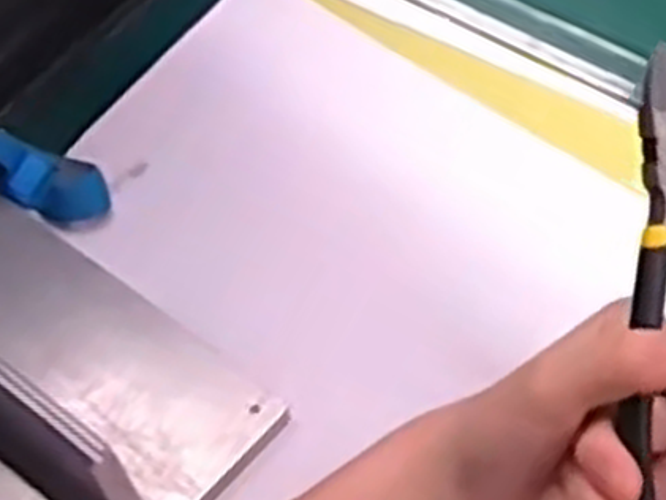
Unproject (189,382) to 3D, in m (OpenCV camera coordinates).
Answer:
(-0.057, 0.053, 0.501)

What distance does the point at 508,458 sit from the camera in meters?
0.390

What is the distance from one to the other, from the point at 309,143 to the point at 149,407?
6.73 inches

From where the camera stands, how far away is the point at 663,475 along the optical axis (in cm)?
39.0

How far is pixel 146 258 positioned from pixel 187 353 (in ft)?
0.239

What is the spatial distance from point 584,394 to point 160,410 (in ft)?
0.650

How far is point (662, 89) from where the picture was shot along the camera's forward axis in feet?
1.180

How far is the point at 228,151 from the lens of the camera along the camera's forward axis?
59.7 centimetres

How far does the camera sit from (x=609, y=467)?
0.355 meters

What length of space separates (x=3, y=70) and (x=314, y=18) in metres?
0.149

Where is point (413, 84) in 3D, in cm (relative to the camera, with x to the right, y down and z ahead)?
(4.3, -8.7, 64.2)

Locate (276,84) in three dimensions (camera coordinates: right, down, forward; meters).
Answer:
(-0.027, -0.082, 0.615)

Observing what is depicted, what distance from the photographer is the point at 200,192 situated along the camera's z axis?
58.6 cm

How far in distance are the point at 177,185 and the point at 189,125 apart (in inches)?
1.24

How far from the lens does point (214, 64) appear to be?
608mm

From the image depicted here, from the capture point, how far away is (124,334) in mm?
516

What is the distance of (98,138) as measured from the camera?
590 millimetres
